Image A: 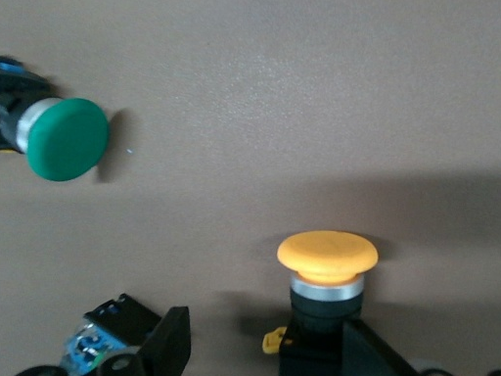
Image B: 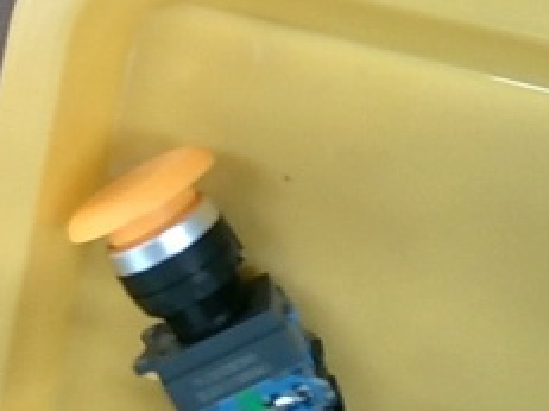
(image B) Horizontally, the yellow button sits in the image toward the left.
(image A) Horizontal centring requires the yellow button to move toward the left.
